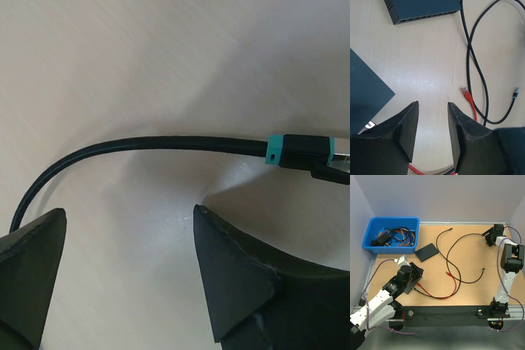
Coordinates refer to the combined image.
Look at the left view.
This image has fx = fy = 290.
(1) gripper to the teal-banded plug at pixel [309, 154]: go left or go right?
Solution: Right.
